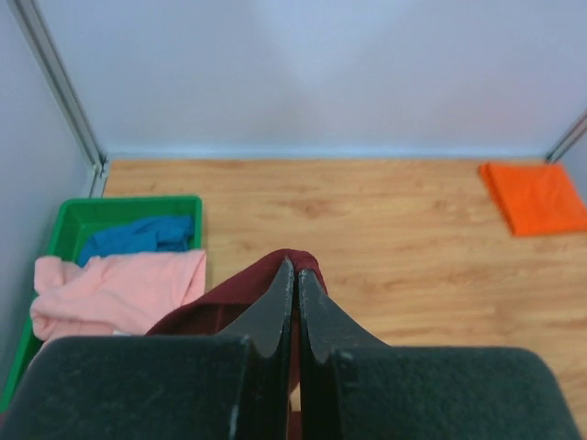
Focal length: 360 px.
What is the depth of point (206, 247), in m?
0.692
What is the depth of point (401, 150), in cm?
91.3
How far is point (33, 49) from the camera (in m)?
0.590
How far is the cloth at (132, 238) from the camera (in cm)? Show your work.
True span ≈ 20.0 cm
Edge pixels: (84, 246), (193, 230)
Span in the image = √((193 - 84)² + (246 - 230)²) = 110 px
Distance from the camera = focal length · true span / span in the image = 360 · 20.0 / 110 = 65.5 cm
